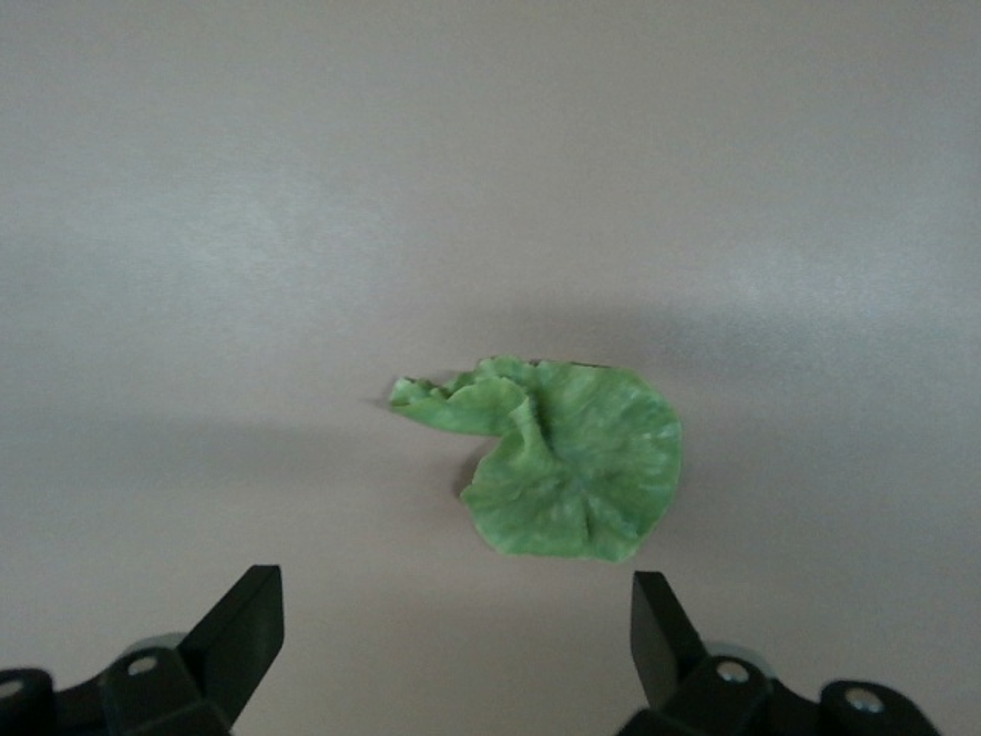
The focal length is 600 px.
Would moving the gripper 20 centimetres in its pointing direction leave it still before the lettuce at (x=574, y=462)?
No

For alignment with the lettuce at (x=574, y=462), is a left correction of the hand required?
No

